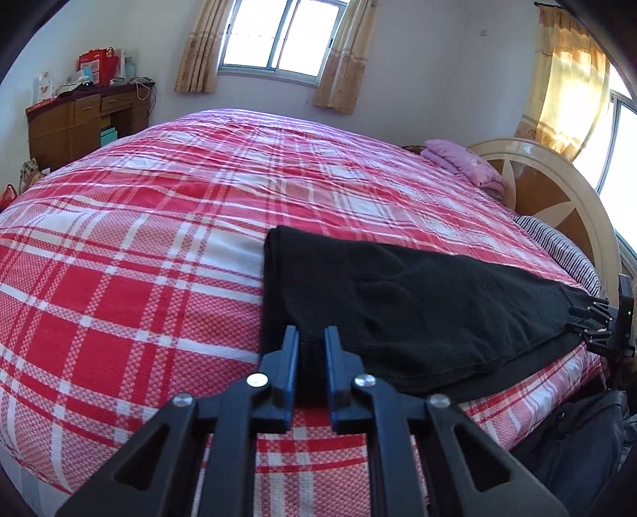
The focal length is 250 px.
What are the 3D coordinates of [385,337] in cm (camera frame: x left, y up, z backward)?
(-4.6, -4.1, -14.4)

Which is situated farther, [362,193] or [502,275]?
[362,193]

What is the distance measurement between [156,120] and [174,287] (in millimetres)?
2530

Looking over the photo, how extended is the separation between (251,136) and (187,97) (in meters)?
1.932

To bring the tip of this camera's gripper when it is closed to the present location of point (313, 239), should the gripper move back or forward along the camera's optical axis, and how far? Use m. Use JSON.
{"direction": "forward", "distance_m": 0.046}

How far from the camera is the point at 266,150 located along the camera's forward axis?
45.3cm

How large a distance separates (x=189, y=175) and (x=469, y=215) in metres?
0.631

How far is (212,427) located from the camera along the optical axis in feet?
0.203

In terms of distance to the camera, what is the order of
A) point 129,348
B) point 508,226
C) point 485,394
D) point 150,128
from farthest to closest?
point 508,226, point 150,128, point 485,394, point 129,348

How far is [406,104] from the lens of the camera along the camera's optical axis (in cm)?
186.8

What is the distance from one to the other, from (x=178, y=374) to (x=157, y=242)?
9.9 centimetres

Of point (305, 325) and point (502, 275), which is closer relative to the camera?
point (305, 325)

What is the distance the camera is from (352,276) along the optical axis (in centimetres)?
16.9

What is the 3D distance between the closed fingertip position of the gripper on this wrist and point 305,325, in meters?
0.007

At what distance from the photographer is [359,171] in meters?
0.503

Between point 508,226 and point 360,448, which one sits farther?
point 508,226

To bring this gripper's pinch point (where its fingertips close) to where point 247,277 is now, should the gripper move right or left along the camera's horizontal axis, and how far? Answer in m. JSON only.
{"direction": "left", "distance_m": 0.043}

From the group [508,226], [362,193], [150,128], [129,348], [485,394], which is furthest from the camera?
[508,226]

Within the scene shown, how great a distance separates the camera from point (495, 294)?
0.770 ft

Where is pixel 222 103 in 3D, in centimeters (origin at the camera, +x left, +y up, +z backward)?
(80.7, 152.6, -172.8)

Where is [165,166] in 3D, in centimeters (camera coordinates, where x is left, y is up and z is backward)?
(19.0, 13.7, -25.5)

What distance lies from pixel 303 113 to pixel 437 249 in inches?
84.71

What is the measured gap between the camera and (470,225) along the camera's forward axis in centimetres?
46.6

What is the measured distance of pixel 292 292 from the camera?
143mm

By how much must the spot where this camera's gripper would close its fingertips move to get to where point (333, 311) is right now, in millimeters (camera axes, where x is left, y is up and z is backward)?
(-14, 11, -12)

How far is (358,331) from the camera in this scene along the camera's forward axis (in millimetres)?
138

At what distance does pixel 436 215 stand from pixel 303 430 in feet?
1.511
